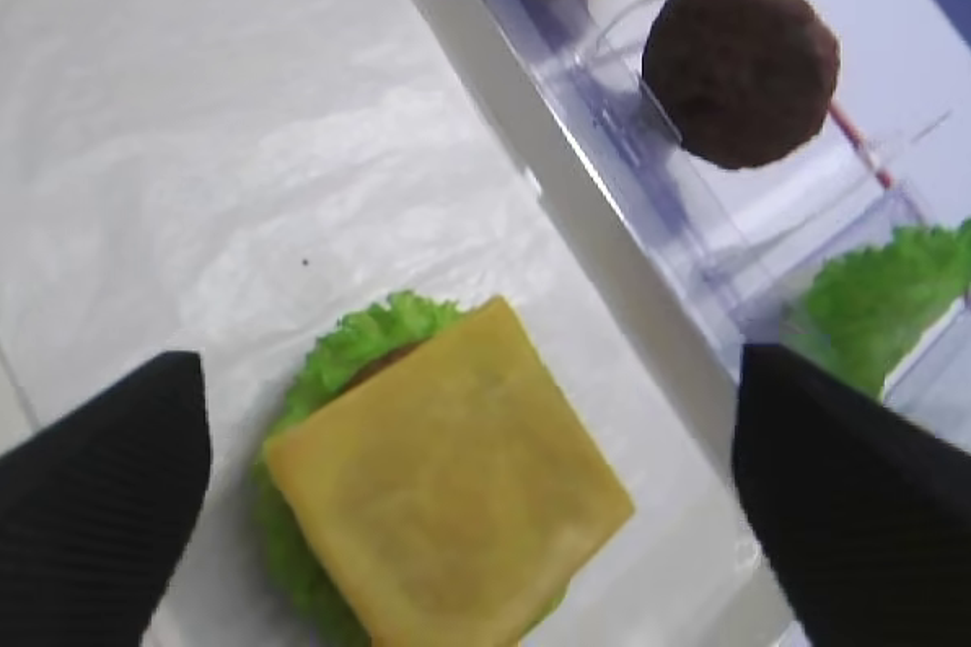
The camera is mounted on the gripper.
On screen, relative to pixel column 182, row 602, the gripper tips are higher.
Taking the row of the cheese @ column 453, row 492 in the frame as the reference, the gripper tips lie above it.
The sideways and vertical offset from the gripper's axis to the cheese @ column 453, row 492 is 0.4 centimeters left and 8.5 centimeters down.
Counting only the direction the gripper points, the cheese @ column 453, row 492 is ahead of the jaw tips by 8.1 centimeters.
